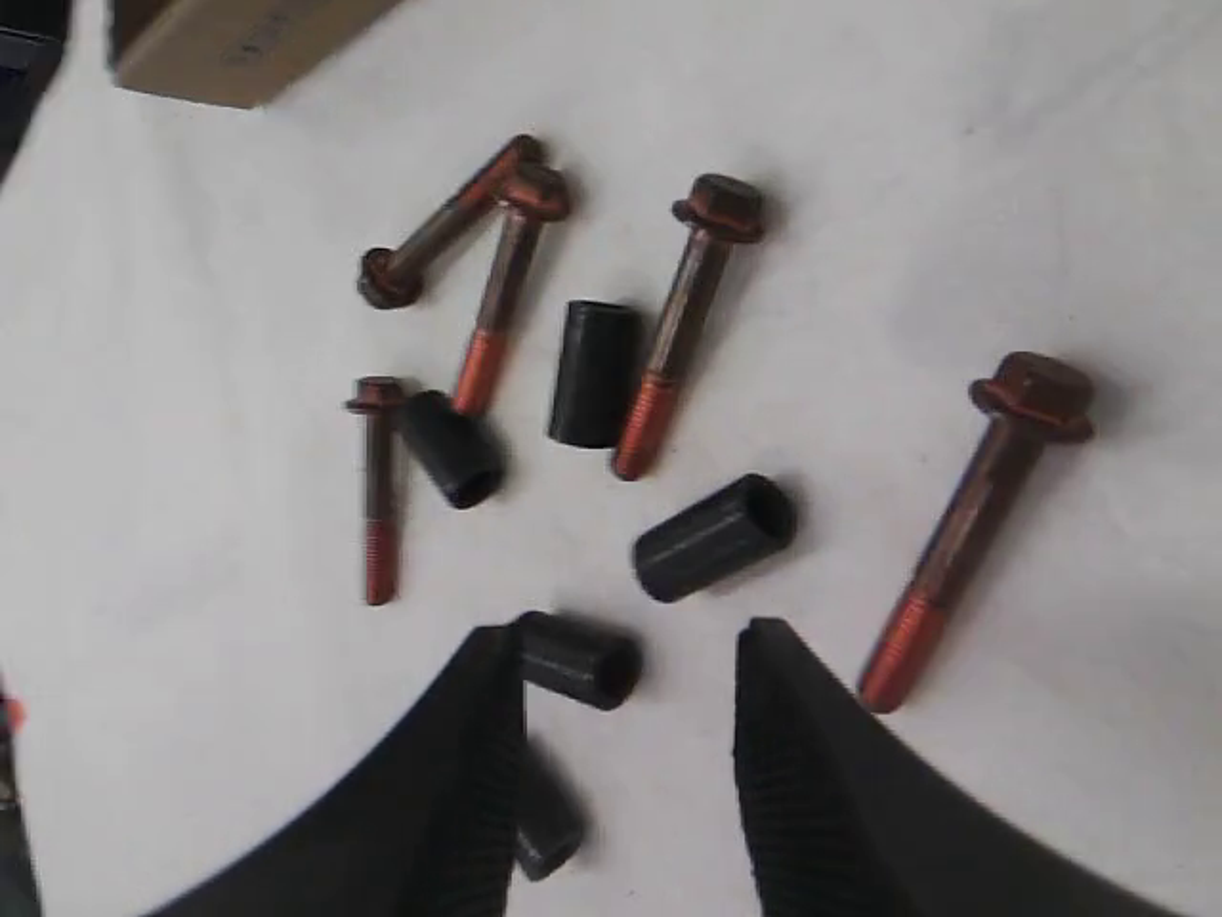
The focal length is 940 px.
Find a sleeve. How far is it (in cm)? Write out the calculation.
Position in the image: (577, 660)
Edges: (522, 639), (640, 678)
Apparent size = sqrt((640 - 522)^2 + (678 - 639)^2) = 124 px
Actual size ≈ 3.4 cm
Depth = focal length * actual size / apparent size = 940 * 3.4 / 124 = 25.8 cm
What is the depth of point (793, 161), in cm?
21.3
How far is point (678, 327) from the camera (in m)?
0.215
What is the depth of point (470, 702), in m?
0.099
